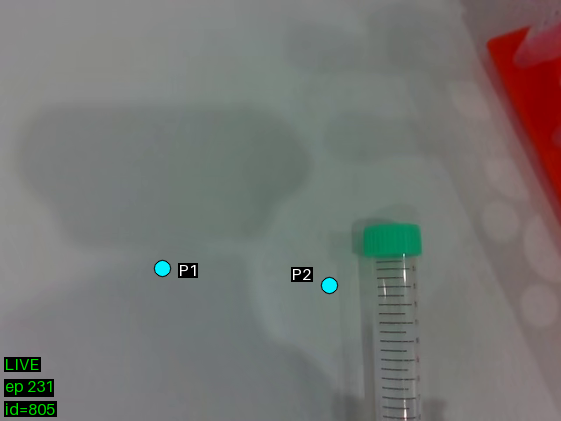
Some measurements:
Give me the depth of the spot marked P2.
202 mm
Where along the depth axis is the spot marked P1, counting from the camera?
192 mm
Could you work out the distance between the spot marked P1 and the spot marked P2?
62 mm
